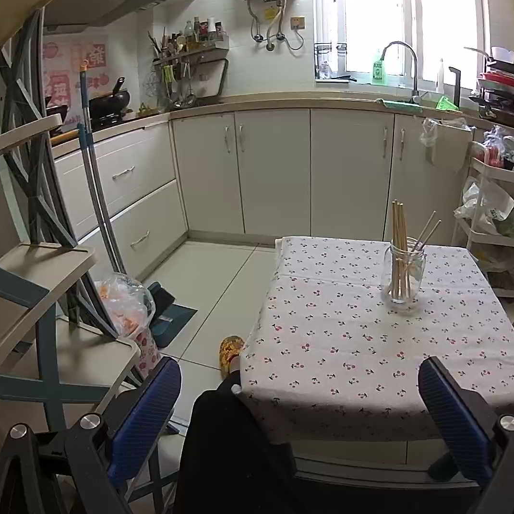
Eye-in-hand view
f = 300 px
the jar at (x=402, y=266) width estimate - 3.2 inches.
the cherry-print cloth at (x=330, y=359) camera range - 18.1 inches.
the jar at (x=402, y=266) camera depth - 21.3 inches.
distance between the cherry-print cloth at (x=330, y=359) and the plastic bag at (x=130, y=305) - 24.3 inches.
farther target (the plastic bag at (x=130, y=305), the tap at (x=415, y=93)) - The tap.
